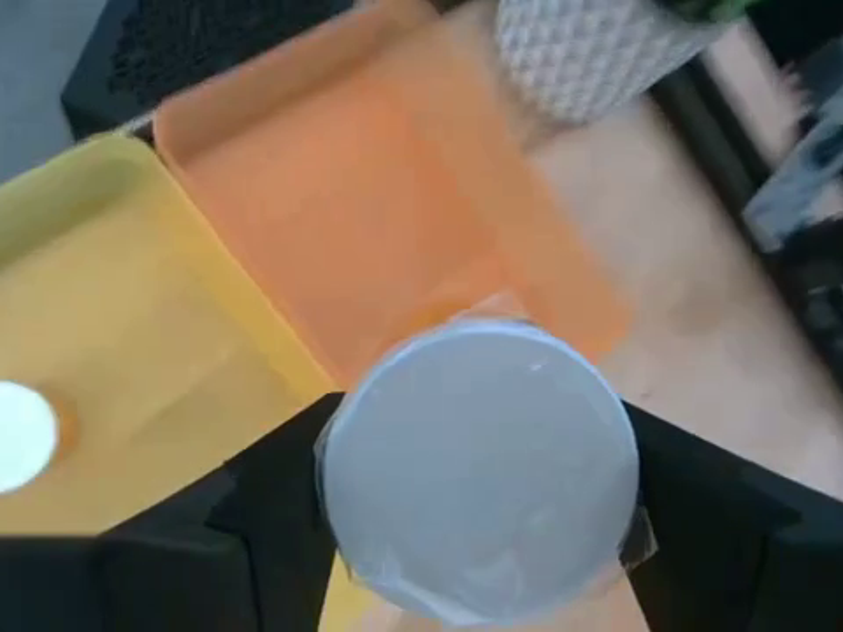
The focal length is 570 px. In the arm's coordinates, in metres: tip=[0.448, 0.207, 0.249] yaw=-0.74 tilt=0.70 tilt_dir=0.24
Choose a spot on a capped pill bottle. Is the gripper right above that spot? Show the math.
Capped pill bottle: pixel (478, 460)
Where the gripper would land: (471, 420)
Offset right in the picture ≈ -0.014 m
Offset up in the picture ≈ -0.007 m
Picture right, in the arm's axes = (cos(yaw), sin(yaw)) = (cos(-0.74), sin(-0.74)) = (0.738, -0.674)
Picture up, in the arm's axes = (-sin(yaw), cos(yaw)) = (0.674, 0.738)
Move = offset right × picture right + offset up × picture up = -0.014 × (0.738, -0.674) + (-0.007) × (0.674, 0.738) = (-0.015, 0.004) m
Target = tip + move = (0.448, 0.207) + (-0.015, 0.004) = (0.433, 0.211) m
Length of the move = √((-0.015)² + 0.004²) = 0.016 m
Lined up (within 0.02 m)? 0.016 < 0.02, so yes
